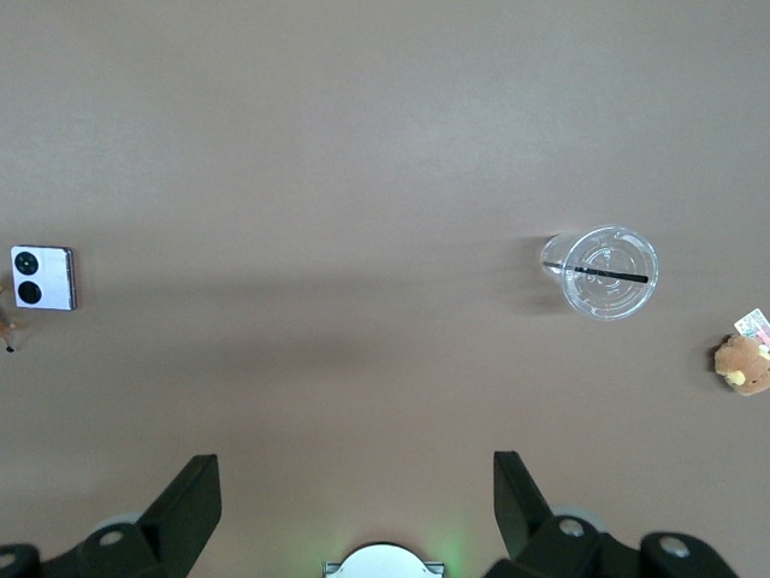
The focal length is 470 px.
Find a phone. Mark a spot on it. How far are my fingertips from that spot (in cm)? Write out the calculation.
Where the fingertips would meet: at (357, 460), depth ≈ 16.4 cm
Phone: at (43, 273), depth ≈ 62.0 cm
Ahead = object depth − fingertip depth = 62.0 − 16.4 = 45.6 cm
Right of the fingertips ≈ -45.2 cm
Down from the fingertips ≈ -8.3 cm
Distance = √(ahead² + right² + down²) = √(45.6² + (-45.2)² + (-8.3)²) = 64.7 cm
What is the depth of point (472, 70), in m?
0.570
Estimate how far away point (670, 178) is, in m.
0.587
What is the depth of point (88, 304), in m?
0.643
